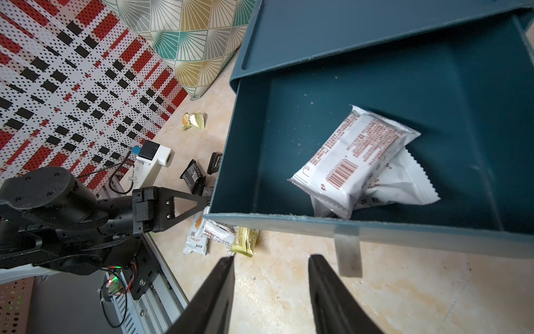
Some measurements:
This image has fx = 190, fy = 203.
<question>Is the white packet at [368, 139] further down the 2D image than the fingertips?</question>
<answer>No.</answer>
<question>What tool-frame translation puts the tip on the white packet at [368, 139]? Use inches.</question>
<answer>I'd say 2.8 inches to the right, 1.7 inches up and 2.7 inches forward.</answer>
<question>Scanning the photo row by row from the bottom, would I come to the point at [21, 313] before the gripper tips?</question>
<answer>Yes.</answer>
